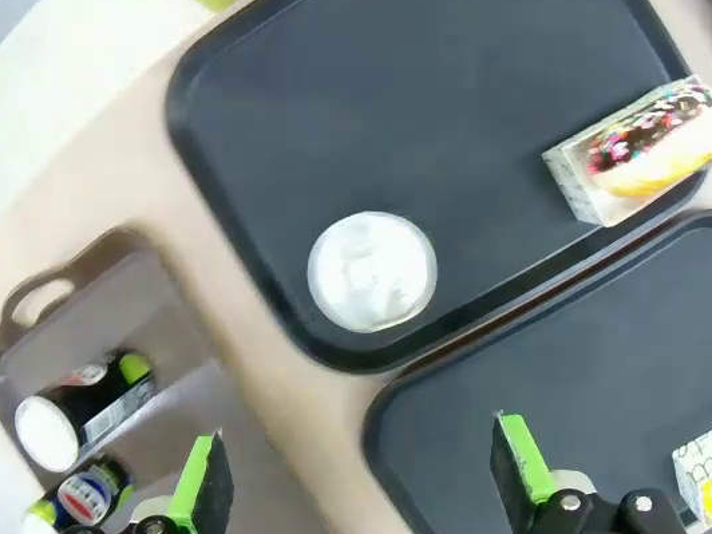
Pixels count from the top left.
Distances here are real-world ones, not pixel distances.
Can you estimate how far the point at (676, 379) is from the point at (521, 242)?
approximately 16.9 cm

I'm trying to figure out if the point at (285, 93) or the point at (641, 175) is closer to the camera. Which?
the point at (641, 175)

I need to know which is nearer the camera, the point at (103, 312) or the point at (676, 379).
the point at (676, 379)

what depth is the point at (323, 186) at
approximately 32.0 cm

